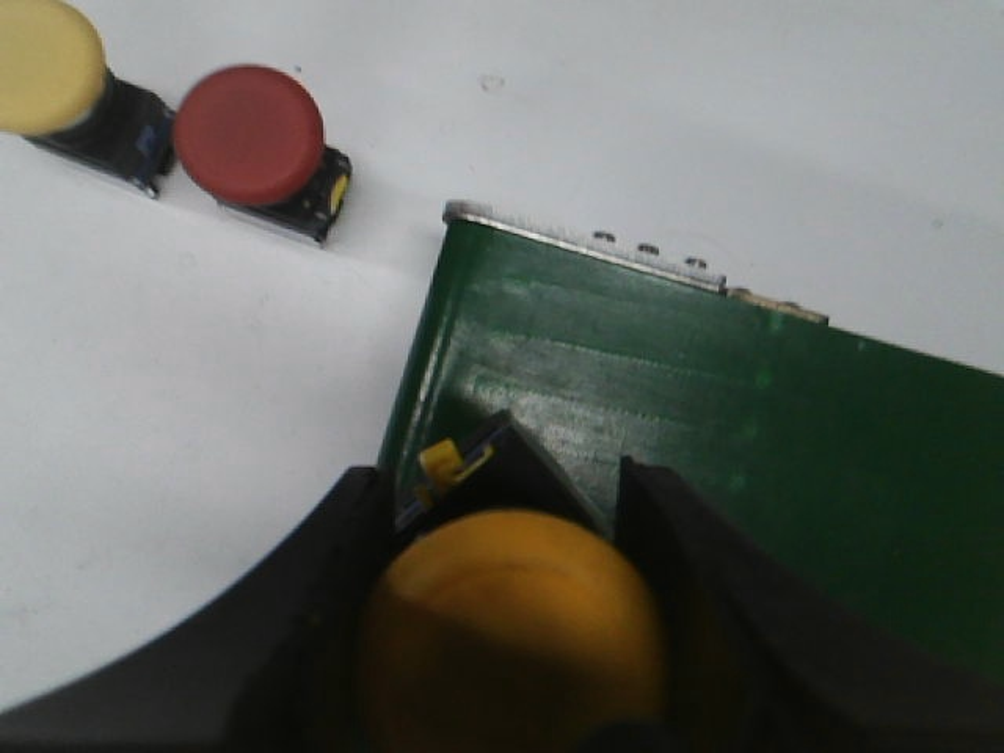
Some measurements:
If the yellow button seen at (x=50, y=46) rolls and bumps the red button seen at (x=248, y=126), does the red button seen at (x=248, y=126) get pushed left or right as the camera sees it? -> Right
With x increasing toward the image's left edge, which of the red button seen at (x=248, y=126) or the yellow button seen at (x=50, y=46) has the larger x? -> The yellow button
